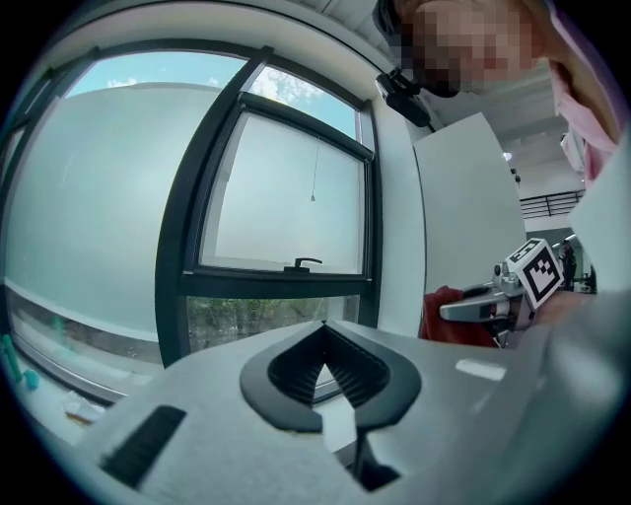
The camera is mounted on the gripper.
the surface at (320,260) depth: 693 mm
the surface at (424,138) depth: 619 mm
the surface at (216,250) depth: 508 mm
the surface at (199,259) depth: 444 mm
the surface at (200,137) depth: 376 mm
the surface at (202,318) depth: 479 mm
the surface at (235,240) z distance from camera: 547 mm
